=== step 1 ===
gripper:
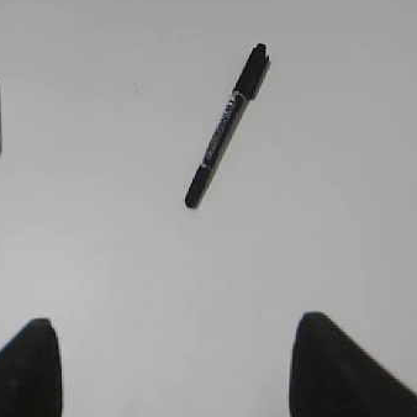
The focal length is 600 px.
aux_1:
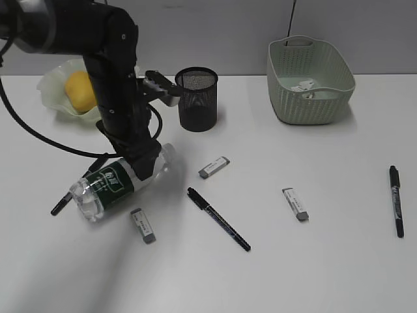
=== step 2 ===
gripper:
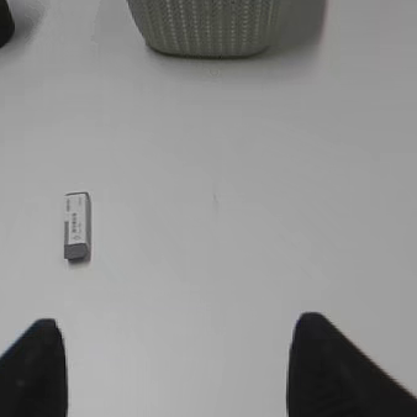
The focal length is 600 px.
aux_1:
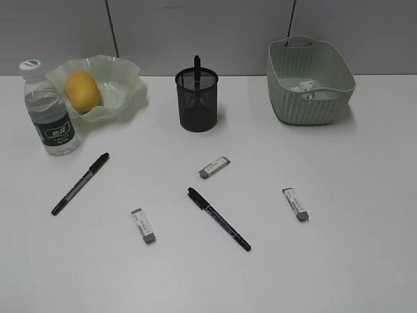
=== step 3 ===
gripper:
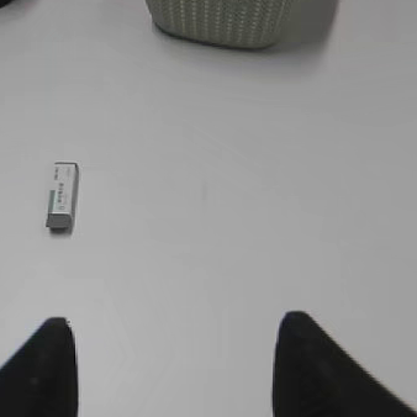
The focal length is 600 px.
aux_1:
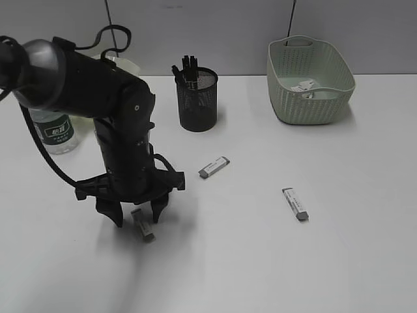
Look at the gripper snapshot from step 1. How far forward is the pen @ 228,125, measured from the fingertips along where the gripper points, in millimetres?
283 mm
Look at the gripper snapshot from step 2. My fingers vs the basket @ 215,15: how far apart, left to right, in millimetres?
Right: 36 mm
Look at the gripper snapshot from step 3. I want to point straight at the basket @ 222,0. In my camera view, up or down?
Up
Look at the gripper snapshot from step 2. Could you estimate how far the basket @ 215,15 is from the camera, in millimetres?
477 mm
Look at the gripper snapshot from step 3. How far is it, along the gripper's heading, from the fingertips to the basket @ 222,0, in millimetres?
408 mm
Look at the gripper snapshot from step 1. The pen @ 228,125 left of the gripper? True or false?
False
